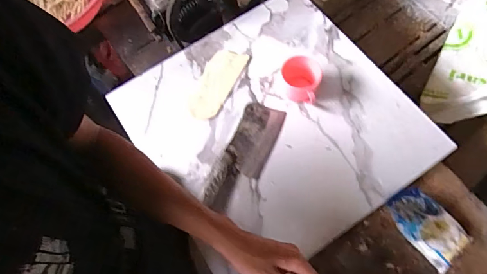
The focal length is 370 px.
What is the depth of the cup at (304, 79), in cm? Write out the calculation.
Edges: (301, 55), (301, 102)
Real size ≈ 9.2 cm
Size in pixels = 102 - 55 = 47 px
Depth = focal length * real size / size in pixels = 370 * 9.2 / 47 = 72.4 cm
